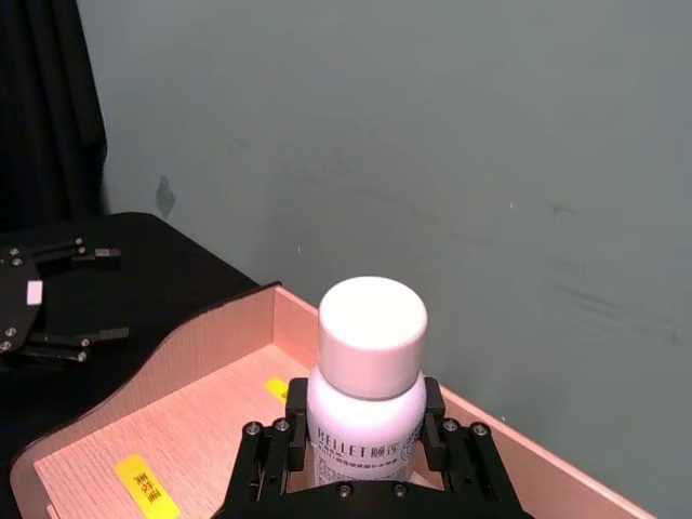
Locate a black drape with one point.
(50,98)
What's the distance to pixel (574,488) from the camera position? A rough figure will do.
8 inches.
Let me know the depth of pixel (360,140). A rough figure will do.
17 inches.
